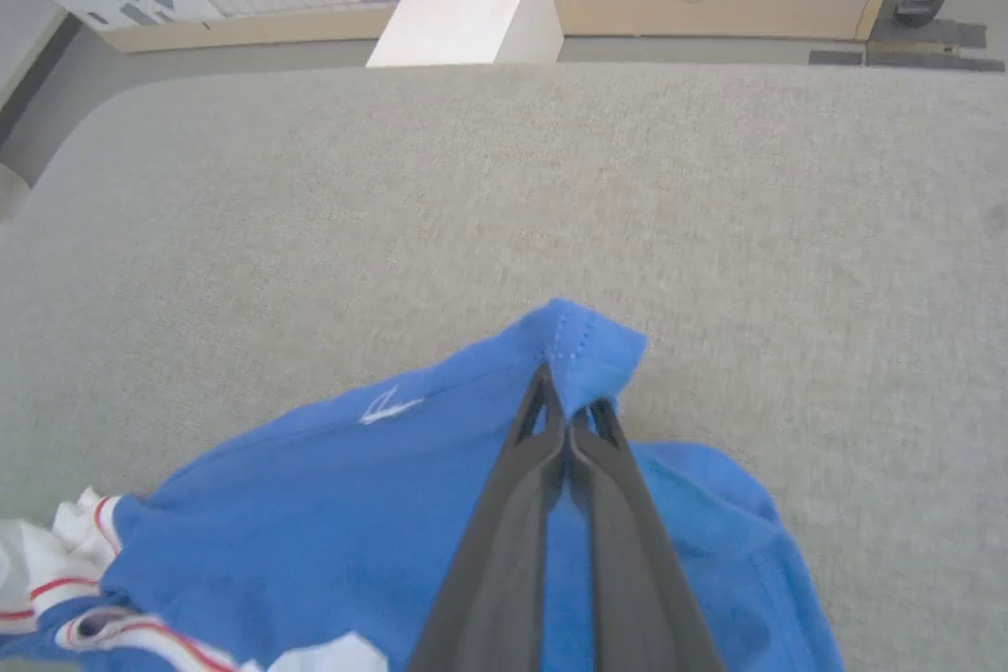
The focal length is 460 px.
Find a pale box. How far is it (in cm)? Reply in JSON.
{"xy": [462, 29], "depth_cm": 65.9}
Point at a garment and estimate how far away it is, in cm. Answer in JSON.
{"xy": [326, 504], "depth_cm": 20.8}
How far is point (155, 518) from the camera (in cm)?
22.2
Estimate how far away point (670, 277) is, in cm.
21.3
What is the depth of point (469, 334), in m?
0.225
